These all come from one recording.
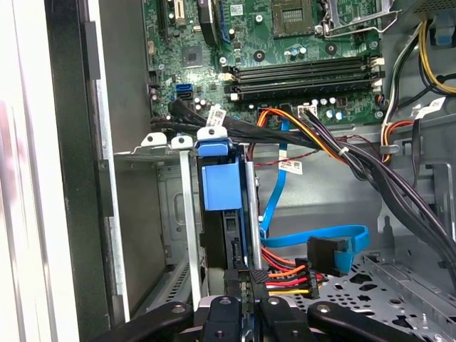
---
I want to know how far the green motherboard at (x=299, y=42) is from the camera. 29.6 cm.
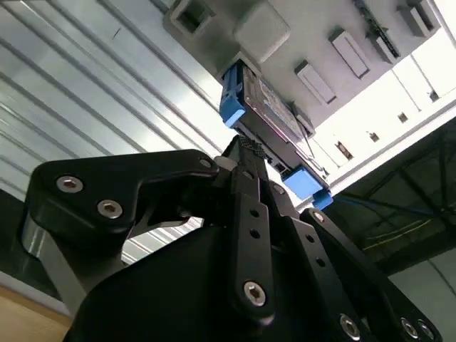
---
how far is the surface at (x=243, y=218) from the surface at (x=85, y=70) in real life 33.7 cm.
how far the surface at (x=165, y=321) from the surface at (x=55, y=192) 4.0 cm.
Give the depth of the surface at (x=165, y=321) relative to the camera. 5.7 cm.
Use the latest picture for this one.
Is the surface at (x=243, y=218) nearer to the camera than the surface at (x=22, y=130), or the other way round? The surface at (x=243, y=218).
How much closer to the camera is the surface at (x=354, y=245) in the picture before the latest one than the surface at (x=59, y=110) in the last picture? 19.9 cm.
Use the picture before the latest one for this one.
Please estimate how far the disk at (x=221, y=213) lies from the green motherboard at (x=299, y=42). 22.1 cm.
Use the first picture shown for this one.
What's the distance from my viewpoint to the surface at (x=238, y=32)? 30.0 cm.
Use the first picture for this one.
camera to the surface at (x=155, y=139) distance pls 16.4 cm.
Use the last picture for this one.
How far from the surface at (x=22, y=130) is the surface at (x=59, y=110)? 7.0 cm.
